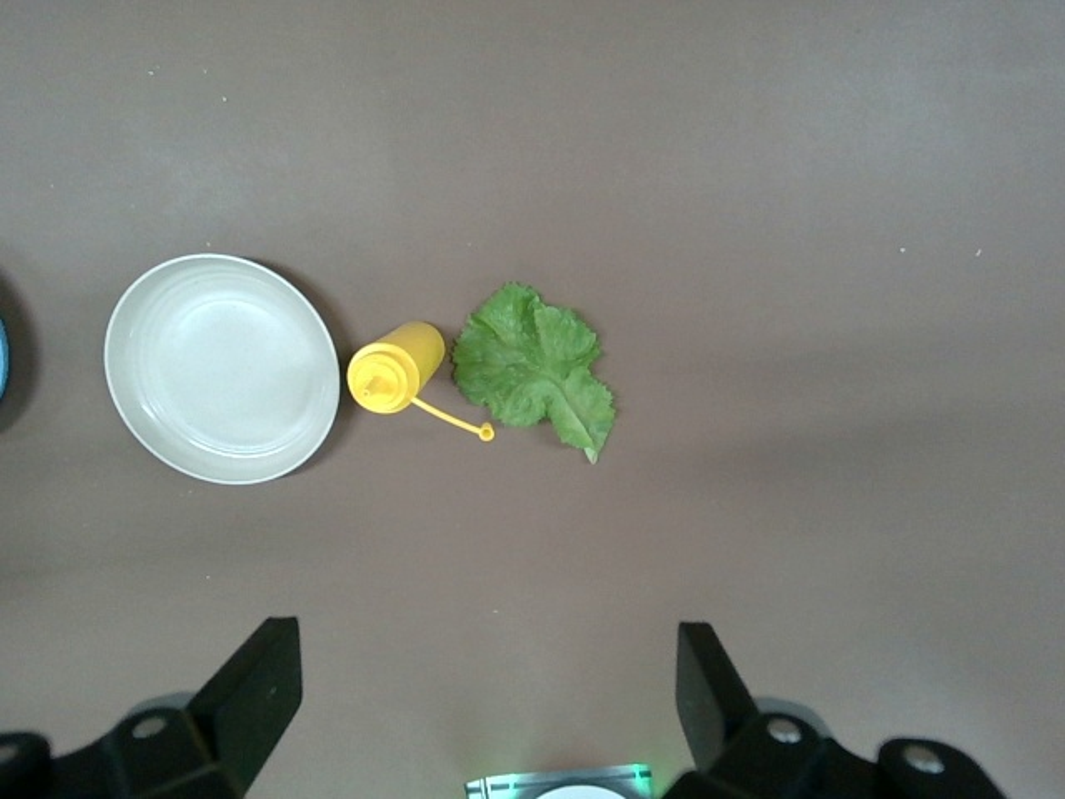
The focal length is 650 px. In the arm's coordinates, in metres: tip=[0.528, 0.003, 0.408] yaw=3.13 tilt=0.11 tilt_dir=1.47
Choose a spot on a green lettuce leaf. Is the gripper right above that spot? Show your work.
Green lettuce leaf: pixel (523, 353)
Spot straight below the gripper: (523, 370)
Offset right in the image ≈ 0.001 m
Offset up in the image ≈ 0.014 m
Image right, in the arm's axes = (cos(yaw), sin(yaw)) = (cos(3.13), sin(3.13)) = (-1.000, 0.012)
Image up, in the arm's axes = (-sin(yaw), cos(yaw)) = (-0.012, -1.000)
Move = offset right × image right + offset up × image up = 0.001 × (-1.000, 0.012) + 0.014 × (-0.012, -1.000) = (-0.001, -0.014) m
New position = tip + move = (0.528, 0.003) + (-0.001, -0.014) = (0.527, -0.011) m
Length of the move = √((-0.001)² + (-0.014)²) = 0.014 m
Lined up (within 0.02 m)? 0.014 < 0.02, so yes
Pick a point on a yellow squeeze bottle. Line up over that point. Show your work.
Yellow squeeze bottle: pixel (393, 367)
Spot straight below the gripper: (523, 370)
Offset right in the image ≈ -0.079 m
Offset up in the image ≈ 0.027 m
Image right, in the arm's axes = (cos(yaw), sin(yaw)) = (cos(3.13), sin(3.13)) = (-1.000, 0.012)
Image up, in the arm's axes = (-sin(yaw), cos(yaw)) = (-0.012, -1.000)
Move = offset right × image right + offset up × image up = -0.079 × (-1.000, 0.012) + 0.027 × (-0.012, -1.000) = (0.079, -0.028) m
New position = tip + move = (0.528, 0.003) + (0.079, -0.028) = (0.607, -0.025) m
Length of the move = √(0.079² + (-0.028)²) = 0.084 m
Lined up already (within 0.02 m)? 0.084 ≥ 0.02, so no
